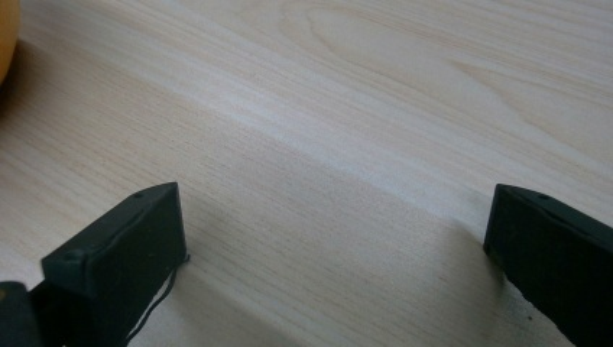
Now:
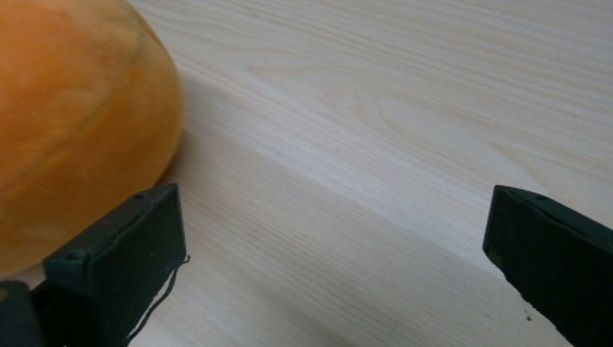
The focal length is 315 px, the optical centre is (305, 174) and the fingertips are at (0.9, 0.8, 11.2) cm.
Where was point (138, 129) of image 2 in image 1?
out of view
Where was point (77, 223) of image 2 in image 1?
out of view
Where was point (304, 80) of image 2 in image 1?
out of view
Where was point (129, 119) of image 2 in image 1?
out of view
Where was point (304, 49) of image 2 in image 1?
out of view
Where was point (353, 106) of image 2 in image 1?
[278, 20]
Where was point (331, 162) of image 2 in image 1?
[243, 88]
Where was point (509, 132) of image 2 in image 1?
[475, 49]
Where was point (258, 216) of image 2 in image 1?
[133, 159]
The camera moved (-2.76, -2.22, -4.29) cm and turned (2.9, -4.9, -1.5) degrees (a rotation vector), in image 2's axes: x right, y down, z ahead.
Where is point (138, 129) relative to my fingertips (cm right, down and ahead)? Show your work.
Same point in image 1: out of view, so can't triangulate
Estimated depth ≈ 13.3 cm
Right of the camera = (x - centre x) × depth / focal length = (138 - 305) × 13.3 / 315 = -7.1 cm
Down from the camera = (y - centre y) × depth / focal length = (129 - 174) × 13.3 / 315 = -1.9 cm
From the fingertips = (right, down, depth) - fingertips = (-7.1, -1.9, 13.3) - (0.9, 0.8, 11.2) = (-8.0, -2.7, 2.1) cm
Would closing now pinch that exact spot? no
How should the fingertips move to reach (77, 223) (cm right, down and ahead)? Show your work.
Same point in image 1: out of view, so can't triangulate
Estimated depth ≈ 11.3 cm
Right of the camera = (x - centre x) × depth / focal length = (77 - 305) × 11.3 / 315 = -8.2 cm
Down from the camera = (y - centre y) × depth / focal length = (223 - 174) × 11.3 / 315 = 1.8 cm
From the fingertips = (right, down, depth) - fingertips = (-8.2, 1.8, 11.3) - (0.9, 0.8, 11.2) = (-9.1, 1.0, 0.1) cm
Would closing now pinch that exact spot? no
